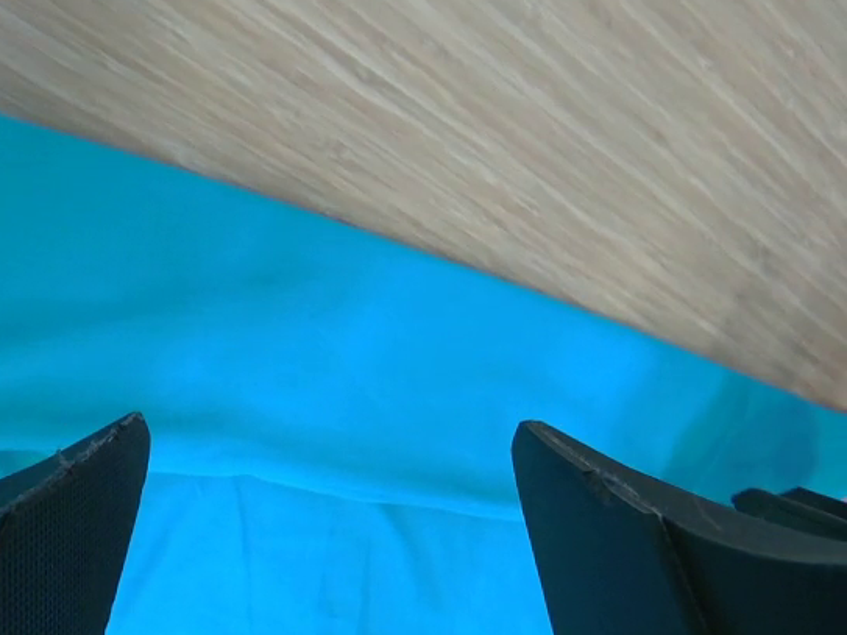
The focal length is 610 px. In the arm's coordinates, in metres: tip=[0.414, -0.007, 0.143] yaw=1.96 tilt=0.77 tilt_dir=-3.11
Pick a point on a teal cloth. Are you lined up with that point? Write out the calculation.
Teal cloth: pixel (333, 381)
Going straight down, the gripper lands at: (244, 351)
Error right in the image ≈ 0.040 m
Error up in the image ≈ -0.015 m
Image right, in the arm's axes = (cos(yaw), sin(yaw)) = (cos(1.96), sin(1.96)) = (-0.379, 0.925)
Image up, in the arm's axes = (-sin(yaw), cos(yaw)) = (-0.925, -0.379)
Move = error right × image right + error up × image up = 0.040 × (-0.379, 0.925) + (-0.015) × (-0.925, -0.379) = (-0.001, 0.043) m
Target = tip + move = (0.414, -0.007) + (-0.001, 0.043) = (0.413, 0.036) m
Length of the move = √((-0.001)² + 0.043²) = 0.043 m
Lined up (within 0.02 m)? 0.043 ≥ 0.02, so no
